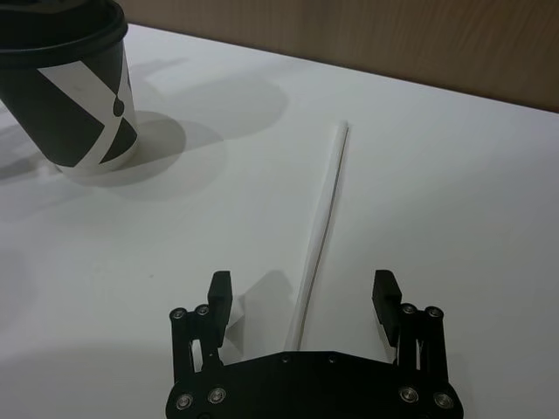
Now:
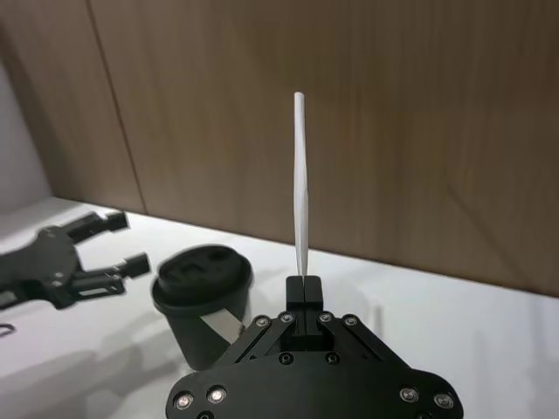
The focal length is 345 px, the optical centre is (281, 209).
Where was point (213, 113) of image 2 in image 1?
out of view
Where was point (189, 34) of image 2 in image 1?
out of view
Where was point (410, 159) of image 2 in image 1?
out of view
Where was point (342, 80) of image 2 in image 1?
out of view
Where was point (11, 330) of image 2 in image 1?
out of view
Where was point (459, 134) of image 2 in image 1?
out of view
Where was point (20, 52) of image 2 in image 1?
out of view
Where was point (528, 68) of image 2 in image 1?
out of view
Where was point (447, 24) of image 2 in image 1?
out of view
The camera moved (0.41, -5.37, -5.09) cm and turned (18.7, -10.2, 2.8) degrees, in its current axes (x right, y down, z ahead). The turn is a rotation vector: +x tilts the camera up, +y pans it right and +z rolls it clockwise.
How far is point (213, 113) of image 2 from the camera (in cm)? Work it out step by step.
Same point in image 1: out of view, so can't triangulate
Estimated depth ~ 48.3 cm
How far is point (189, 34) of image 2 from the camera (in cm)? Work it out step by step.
Same point in image 1: out of view, so can't triangulate
Estimated depth ~ 43.5 cm
